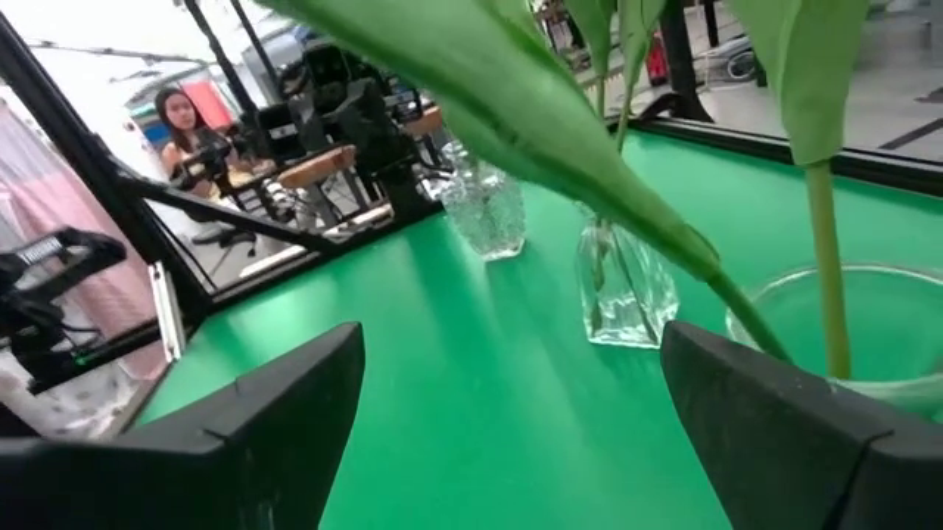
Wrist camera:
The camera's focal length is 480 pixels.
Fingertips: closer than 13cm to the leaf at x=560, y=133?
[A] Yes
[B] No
A
